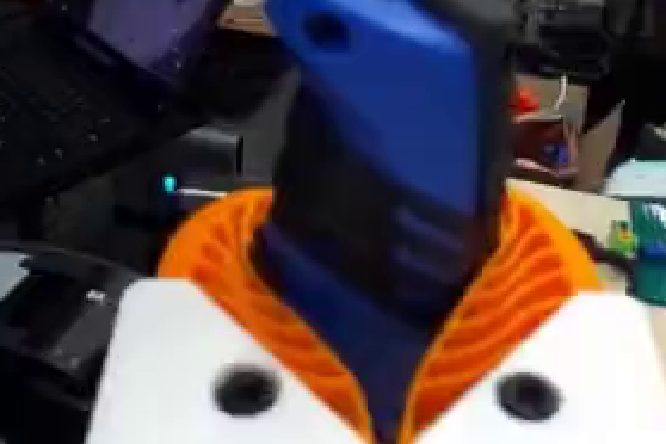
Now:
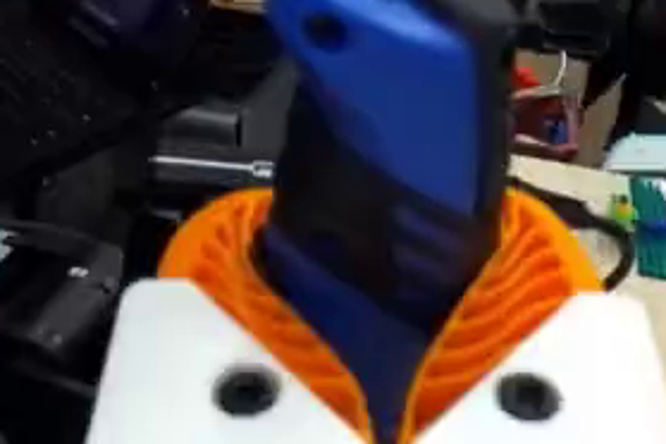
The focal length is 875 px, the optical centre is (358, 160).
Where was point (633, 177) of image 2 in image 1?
[633, 203]
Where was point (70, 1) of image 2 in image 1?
[74, 19]
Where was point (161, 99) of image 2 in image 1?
[166, 119]
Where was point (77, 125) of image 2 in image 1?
[84, 144]
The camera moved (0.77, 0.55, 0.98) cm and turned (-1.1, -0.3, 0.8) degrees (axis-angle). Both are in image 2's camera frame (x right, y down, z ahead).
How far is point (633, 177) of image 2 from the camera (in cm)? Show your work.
In image 1: (633, 203)
Lens distortion: small
Corrected for the turn = (633, 203) rotated by (1.1, 0.3, -0.8) degrees = (638, 182)
Parallax in x = 638 − 633 = 5 px, too small to triangulate
Depth ≈ 99.5 cm
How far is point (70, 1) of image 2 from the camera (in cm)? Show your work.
In image 1: (74, 19)
Lens distortion: small
Corrected for the turn = (74, 19) rotated by (1.1, 0.3, -0.8) degrees = (76, 6)
Parallax in x = 76 − 70 = 6 px, too small to triangulate
Depth ≈ 106.7 cm
